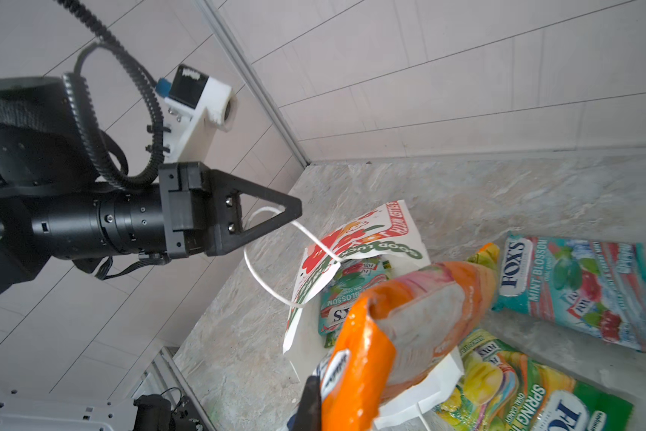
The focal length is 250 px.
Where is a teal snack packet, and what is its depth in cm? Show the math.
Position in the image: (579, 284)
Opposite edges: (572, 328), (587, 240)
Apparent size = sqrt((587 - 572)^2 + (328 - 240)^2) = 89 px
Actual size: about 12.3 cm
Distance = focal length * actual size / apparent size = 250 * 12.3 / 89 = 34.6 cm
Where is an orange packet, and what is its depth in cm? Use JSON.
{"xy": [378, 367], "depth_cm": 7.8}
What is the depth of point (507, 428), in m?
0.29
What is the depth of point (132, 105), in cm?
61.0
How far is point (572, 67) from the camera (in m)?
0.39
